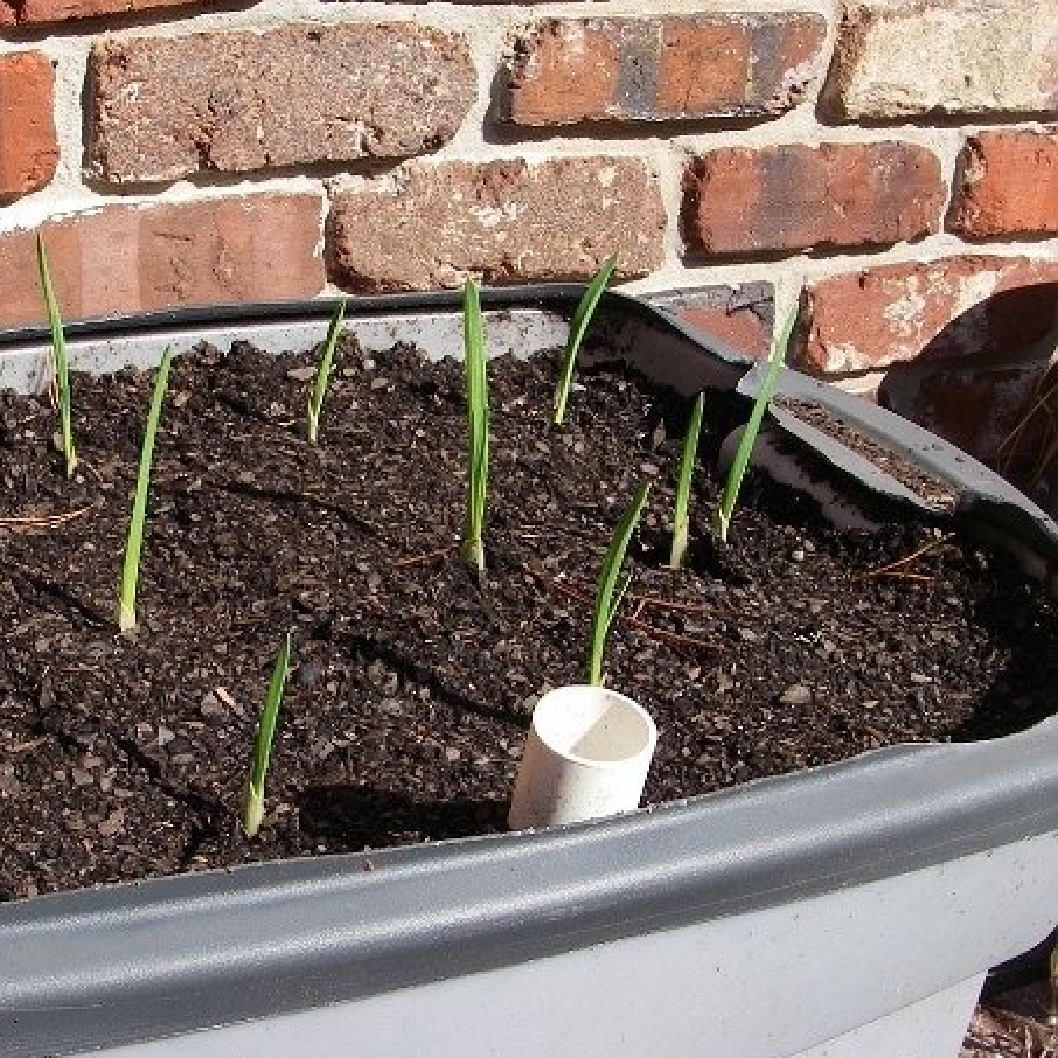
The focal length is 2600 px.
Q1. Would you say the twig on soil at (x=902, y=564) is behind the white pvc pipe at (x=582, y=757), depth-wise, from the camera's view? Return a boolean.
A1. True

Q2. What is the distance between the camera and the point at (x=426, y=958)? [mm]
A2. ~798 millimetres.

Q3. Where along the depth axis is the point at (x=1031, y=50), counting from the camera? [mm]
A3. ~1486 millimetres.

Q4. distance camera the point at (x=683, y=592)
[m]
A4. ~1.095 metres.

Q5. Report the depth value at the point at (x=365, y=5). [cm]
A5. ~131.2 centimetres.

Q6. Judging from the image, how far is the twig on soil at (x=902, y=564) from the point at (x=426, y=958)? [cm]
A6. ~38.5 centimetres.

